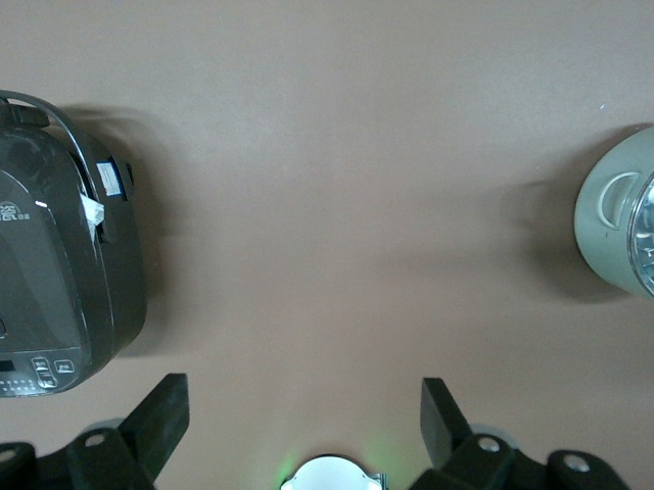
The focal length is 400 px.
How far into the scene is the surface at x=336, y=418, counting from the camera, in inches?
Close to 27.6 inches.
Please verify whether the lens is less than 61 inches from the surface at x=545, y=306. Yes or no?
Yes.
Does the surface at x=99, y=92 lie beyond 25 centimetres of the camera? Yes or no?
Yes.
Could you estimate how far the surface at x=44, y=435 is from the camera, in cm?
I'd estimate 73.1 centimetres.
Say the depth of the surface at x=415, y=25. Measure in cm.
55.5 centimetres.
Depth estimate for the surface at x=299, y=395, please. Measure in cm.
Depth: 69.4 centimetres.
